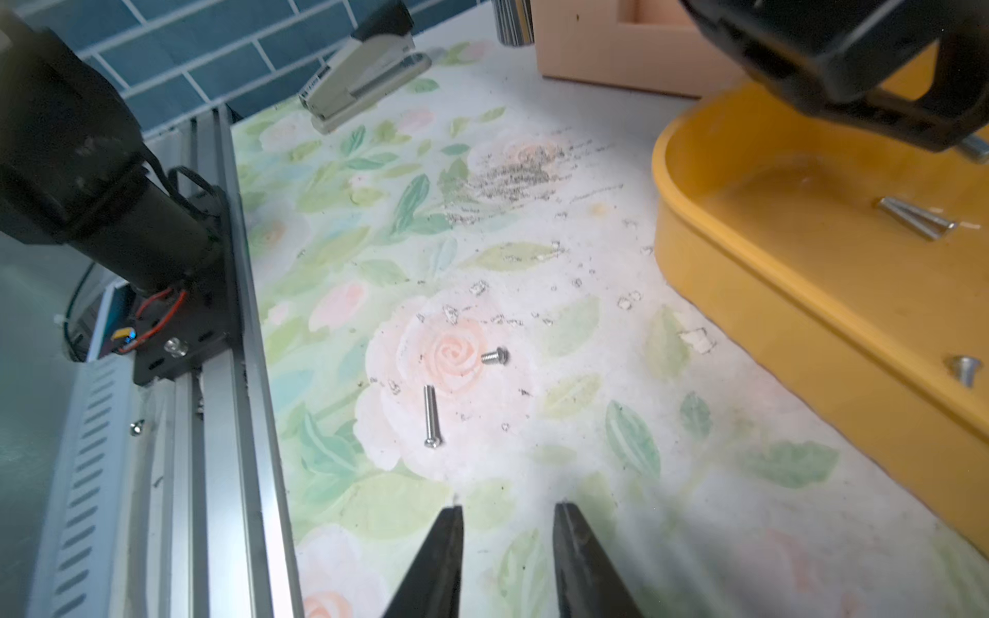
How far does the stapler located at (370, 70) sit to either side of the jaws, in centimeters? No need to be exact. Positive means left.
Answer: +15
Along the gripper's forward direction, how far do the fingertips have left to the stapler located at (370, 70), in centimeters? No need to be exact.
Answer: 39
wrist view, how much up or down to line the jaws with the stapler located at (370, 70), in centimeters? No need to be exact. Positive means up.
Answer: +15
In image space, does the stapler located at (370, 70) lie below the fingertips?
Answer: no
